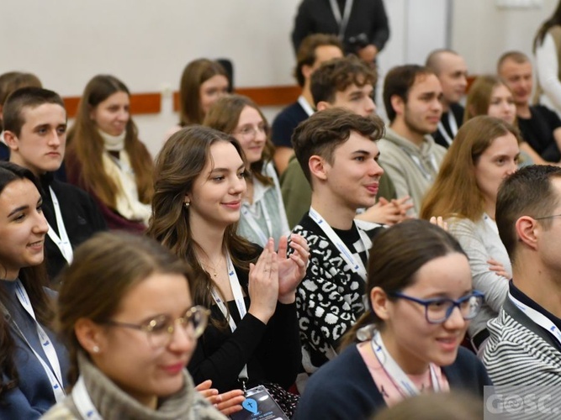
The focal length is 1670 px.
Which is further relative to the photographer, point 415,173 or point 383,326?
point 415,173

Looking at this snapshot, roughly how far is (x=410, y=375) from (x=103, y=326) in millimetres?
873

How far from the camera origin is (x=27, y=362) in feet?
15.7

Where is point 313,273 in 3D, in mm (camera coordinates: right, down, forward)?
(111, 216, 5676)

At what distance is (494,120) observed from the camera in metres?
6.97

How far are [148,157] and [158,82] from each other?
141 inches

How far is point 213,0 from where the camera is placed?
1400 cm

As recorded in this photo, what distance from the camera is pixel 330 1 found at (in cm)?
1407

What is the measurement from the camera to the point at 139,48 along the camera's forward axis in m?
13.2

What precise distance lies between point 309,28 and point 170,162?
28.7ft

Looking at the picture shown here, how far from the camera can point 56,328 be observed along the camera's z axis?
3.50m

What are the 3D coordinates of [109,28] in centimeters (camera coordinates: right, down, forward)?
(-131, -139, 1278)

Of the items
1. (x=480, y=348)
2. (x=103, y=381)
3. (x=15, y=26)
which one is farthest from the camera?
(x=15, y=26)

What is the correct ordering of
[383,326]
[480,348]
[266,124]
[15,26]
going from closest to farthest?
[383,326] → [480,348] → [266,124] → [15,26]

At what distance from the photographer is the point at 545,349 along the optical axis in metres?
4.66

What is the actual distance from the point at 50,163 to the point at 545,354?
3.49m

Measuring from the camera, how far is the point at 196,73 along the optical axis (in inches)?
414

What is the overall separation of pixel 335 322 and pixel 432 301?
1.75 metres

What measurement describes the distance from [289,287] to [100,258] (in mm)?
1957

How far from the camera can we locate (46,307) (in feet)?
16.8

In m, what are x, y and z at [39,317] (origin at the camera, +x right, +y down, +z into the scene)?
(-0.74, 0.33, 5.09)

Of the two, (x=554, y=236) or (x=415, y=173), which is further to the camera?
(x=415, y=173)

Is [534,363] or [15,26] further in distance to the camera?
[15,26]
